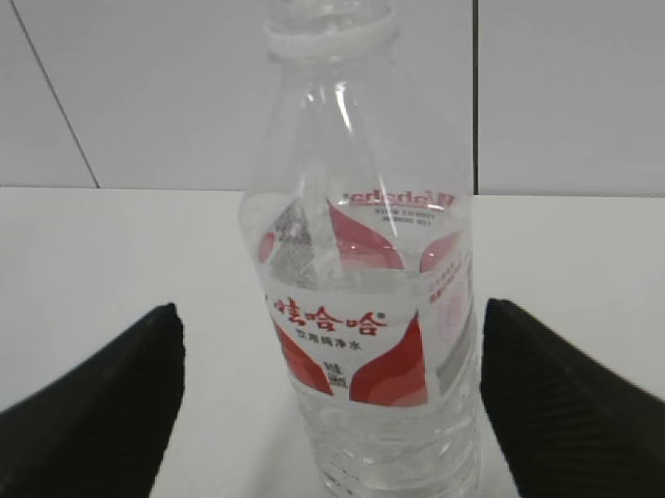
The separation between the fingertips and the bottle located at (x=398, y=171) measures 0.329 m.
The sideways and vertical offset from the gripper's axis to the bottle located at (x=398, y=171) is 0.065 m right and 0.061 m down.
